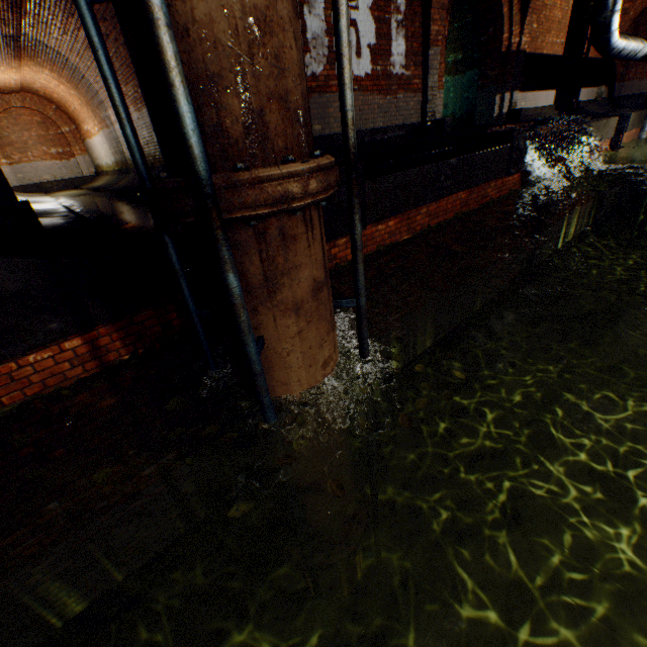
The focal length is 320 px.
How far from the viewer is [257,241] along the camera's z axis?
2.09 metres

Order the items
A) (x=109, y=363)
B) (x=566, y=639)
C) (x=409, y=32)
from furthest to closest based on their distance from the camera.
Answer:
(x=409, y=32), (x=566, y=639), (x=109, y=363)

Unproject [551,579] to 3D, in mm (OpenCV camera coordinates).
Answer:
(3287, 3695, 4664)

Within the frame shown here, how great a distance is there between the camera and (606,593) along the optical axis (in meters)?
4.43

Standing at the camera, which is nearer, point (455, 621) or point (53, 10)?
point (455, 621)

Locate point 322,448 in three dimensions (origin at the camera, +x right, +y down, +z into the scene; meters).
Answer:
(0.00, 1.22, 3.17)

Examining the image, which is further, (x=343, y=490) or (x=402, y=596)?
(x=402, y=596)

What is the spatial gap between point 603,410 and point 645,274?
8.17 m

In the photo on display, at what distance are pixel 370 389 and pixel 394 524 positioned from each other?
397cm

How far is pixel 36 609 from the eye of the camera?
12.5 ft

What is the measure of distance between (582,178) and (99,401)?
1626 cm

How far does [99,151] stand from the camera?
56.0ft

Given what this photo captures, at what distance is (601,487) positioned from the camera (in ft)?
19.1

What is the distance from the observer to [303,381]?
2.71 meters

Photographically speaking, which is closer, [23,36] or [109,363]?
[109,363]

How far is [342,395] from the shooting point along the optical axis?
2674 millimetres

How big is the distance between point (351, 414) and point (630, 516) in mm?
4872

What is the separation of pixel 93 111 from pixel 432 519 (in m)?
19.6

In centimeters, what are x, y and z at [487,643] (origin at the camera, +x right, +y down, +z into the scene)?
(217, 422, 427)

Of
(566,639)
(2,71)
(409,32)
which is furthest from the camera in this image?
(2,71)

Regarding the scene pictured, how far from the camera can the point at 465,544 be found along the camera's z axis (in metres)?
5.15

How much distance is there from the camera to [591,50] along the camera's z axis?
47.8 feet

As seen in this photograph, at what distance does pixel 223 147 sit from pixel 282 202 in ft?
1.41
